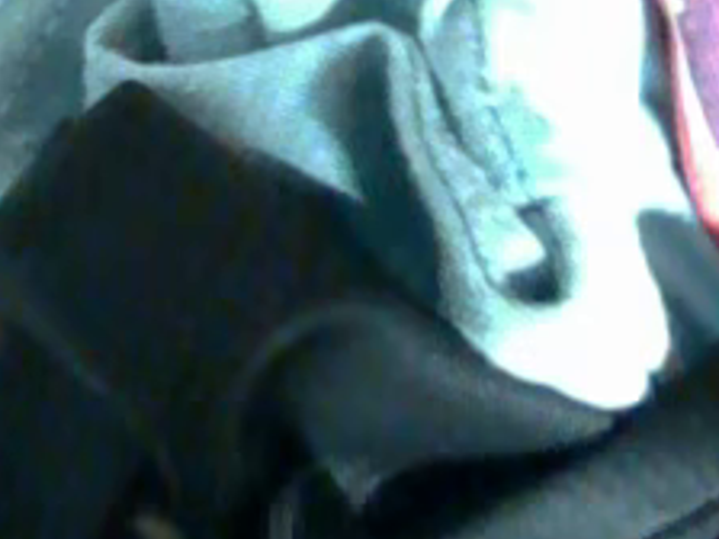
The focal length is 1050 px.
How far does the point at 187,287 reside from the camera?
8.8 centimetres

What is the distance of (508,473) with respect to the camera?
0.342 feet

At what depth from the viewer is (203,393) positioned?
0.284 feet

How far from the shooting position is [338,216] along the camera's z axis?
0.303 ft

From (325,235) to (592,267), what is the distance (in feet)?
0.076

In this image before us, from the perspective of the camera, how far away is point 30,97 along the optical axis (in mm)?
97

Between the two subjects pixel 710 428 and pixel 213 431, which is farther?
pixel 710 428

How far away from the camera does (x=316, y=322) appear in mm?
87

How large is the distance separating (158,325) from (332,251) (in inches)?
0.62

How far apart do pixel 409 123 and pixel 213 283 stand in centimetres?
2.1

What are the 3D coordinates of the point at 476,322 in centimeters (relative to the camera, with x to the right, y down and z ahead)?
(1.0, 0.4, 9.2)

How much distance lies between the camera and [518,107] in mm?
88

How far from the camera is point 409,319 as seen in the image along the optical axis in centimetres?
9.1

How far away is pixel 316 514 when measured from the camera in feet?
0.258

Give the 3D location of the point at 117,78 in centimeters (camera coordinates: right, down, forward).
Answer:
(-2.2, -1.7, 9.0)

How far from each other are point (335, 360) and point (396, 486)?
0.020 m

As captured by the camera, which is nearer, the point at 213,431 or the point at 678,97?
the point at 213,431

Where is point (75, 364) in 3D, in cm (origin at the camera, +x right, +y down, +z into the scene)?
(-2.4, 0.8, 8.8)

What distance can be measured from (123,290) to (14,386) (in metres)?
0.016
